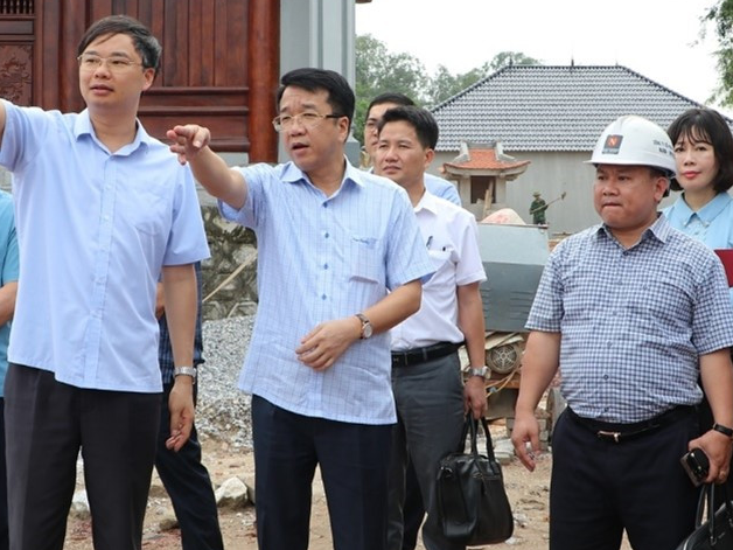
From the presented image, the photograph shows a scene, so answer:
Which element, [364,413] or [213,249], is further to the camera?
[213,249]

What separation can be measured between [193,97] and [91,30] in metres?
8.73

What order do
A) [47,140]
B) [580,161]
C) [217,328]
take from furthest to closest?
1. [580,161]
2. [217,328]
3. [47,140]

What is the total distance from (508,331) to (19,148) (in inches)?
265

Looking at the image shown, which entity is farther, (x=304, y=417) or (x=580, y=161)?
(x=580, y=161)

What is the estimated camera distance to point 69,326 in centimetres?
424

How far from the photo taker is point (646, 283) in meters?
4.40

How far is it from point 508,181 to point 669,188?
3121 centimetres

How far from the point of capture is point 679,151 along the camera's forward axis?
5311 millimetres

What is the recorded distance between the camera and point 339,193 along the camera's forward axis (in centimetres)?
447

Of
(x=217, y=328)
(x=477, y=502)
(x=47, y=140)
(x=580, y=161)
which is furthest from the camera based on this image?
(x=580, y=161)

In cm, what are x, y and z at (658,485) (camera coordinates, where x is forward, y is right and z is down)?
(429, 91, 65)

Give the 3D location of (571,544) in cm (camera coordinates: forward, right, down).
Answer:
(445, 66, 87)

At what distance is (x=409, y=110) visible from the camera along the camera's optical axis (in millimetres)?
5663

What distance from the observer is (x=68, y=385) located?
4271 millimetres

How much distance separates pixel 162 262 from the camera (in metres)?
4.50

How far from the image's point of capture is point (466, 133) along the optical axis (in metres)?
40.3

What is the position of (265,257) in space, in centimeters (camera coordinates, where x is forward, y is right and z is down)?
(444, -32, -5)

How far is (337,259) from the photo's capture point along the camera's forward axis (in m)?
4.40

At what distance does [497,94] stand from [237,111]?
3003 cm

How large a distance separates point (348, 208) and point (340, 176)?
0.37 ft

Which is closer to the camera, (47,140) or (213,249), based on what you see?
(47,140)

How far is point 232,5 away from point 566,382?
924 cm
